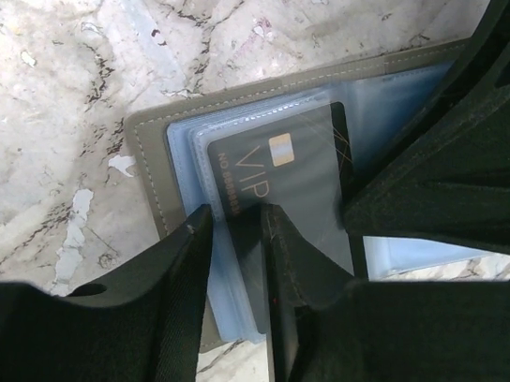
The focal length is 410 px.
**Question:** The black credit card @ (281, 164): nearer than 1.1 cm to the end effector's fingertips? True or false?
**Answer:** false

